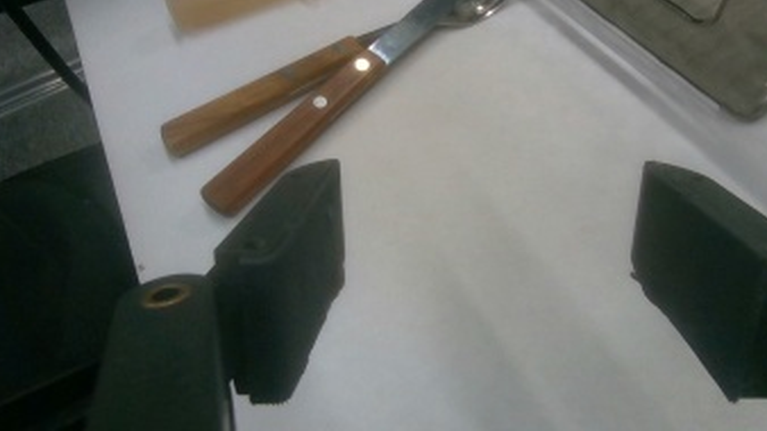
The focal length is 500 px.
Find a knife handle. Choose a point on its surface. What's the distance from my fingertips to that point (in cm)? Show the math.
Where the fingertips would meet: pixel (483, 187), depth ≈ 11.2 cm
Knife handle: pixel (253, 171), depth ≈ 20.1 cm
Ahead = object depth - fingertip depth = 20.1 - 11.2 = 8.9 cm
Right of the fingertips ≈ -8.7 cm
Down from the fingertips ≈ -0.1 cm
Total distance = √(ahead² + right² + down²) = √(8.9² + (-8.7)² + (-0.1)²) = 12.4 cm
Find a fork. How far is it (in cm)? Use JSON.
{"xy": [262, 96], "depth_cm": 22.4}
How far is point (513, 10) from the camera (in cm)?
26.2
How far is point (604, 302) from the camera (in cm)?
17.4
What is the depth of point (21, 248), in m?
0.22
